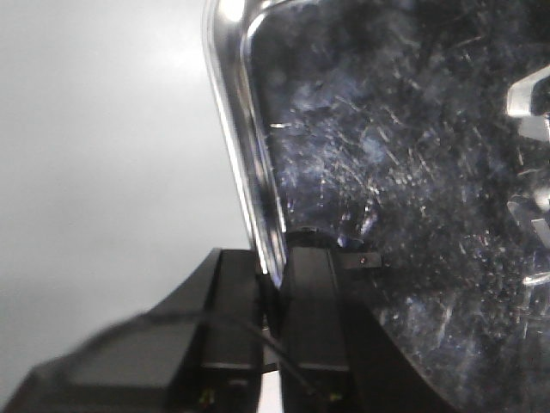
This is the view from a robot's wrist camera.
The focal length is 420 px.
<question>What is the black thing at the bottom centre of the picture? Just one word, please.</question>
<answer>Gripper</answer>
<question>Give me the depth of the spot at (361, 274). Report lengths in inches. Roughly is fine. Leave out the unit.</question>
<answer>7</answer>
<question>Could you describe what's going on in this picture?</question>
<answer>A black two-fingered gripper reaches in from the bottom, close to a shiny, curved metal rim. To the left of the rim is a smooth, pale grey surface, and to the right is a dark, glossy surface covered in scuffs or speckles. Parts of other shiny objects show at the right edge.</answer>
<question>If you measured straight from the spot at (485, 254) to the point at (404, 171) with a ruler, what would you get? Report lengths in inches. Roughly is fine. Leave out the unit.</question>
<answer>2</answer>
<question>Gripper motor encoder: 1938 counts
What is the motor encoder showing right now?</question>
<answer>The gripper motor encoder is showing 1938 counts.</answer>
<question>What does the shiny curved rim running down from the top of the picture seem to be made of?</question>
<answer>It seems to be made of polished metal.</answer>
